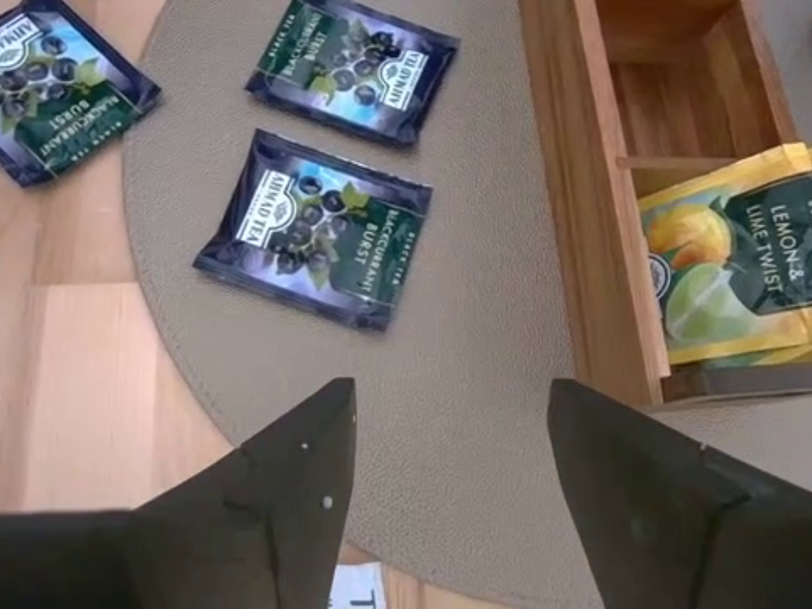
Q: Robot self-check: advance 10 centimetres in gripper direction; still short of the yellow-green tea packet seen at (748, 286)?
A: No
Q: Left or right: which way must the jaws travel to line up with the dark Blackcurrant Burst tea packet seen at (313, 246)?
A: Left
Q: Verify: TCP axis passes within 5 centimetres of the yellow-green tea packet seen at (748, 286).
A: No
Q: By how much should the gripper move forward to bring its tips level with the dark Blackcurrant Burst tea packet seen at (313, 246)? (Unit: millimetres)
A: 111 millimetres
